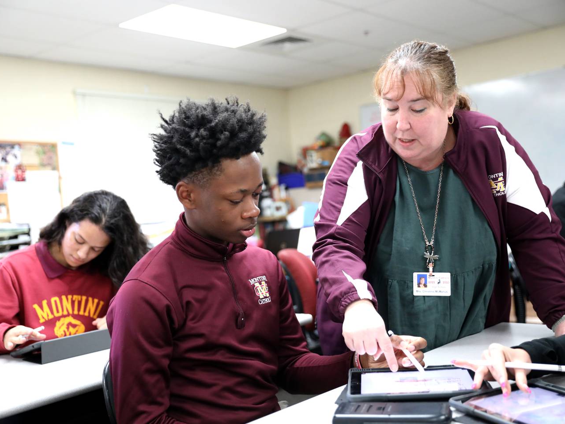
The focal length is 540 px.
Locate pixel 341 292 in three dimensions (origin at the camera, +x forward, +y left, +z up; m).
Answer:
(1.12, -0.12, -0.17)

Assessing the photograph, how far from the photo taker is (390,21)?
4.40 meters

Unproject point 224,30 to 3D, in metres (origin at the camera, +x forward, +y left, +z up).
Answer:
(4.37, 0.47, 1.47)

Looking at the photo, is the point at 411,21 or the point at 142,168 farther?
the point at 142,168

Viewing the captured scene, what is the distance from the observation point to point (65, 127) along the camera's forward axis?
493cm

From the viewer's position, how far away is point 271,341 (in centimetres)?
135

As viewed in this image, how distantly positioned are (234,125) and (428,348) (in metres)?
0.73

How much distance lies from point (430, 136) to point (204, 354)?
0.73 meters

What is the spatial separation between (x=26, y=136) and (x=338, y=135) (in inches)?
135

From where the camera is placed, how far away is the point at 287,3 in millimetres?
3821

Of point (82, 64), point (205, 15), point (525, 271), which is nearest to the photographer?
point (525, 271)

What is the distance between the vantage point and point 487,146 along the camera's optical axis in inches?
54.7

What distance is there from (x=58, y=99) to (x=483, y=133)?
14.4 ft

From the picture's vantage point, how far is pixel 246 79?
245 inches

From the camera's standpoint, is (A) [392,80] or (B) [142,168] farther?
(B) [142,168]

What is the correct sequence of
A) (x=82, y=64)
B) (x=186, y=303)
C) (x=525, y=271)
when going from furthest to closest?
(x=82, y=64) > (x=525, y=271) > (x=186, y=303)

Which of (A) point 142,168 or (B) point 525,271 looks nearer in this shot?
(B) point 525,271

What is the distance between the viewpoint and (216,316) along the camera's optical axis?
123 cm

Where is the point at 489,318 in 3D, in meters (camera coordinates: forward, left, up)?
(1.52, -0.58, -0.30)

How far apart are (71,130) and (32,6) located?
163 centimetres

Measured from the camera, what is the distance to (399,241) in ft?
4.46

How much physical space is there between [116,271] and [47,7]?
7.44ft

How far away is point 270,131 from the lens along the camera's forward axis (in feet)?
22.3
